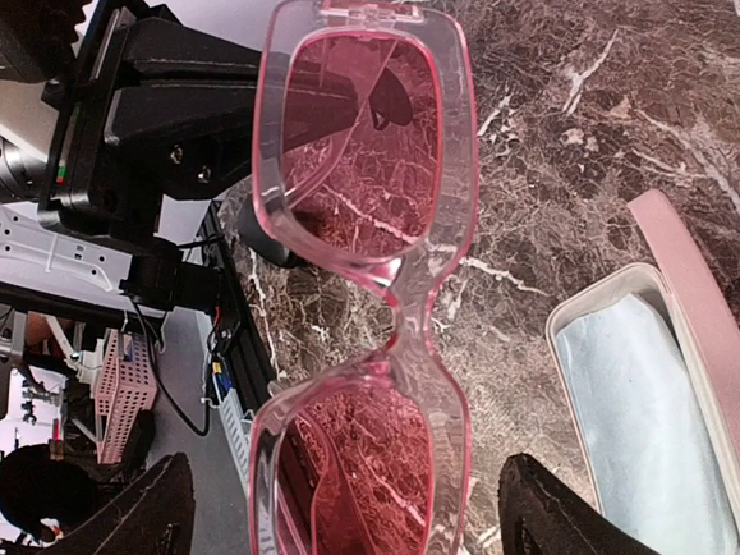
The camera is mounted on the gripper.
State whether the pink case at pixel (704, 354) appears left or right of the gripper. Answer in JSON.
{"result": "right"}

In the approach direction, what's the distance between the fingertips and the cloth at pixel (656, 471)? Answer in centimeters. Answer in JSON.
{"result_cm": 3.5}

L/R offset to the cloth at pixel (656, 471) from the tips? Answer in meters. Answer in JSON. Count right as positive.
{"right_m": 0.147}

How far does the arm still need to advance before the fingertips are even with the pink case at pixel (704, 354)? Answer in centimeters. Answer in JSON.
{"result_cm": 1.6}

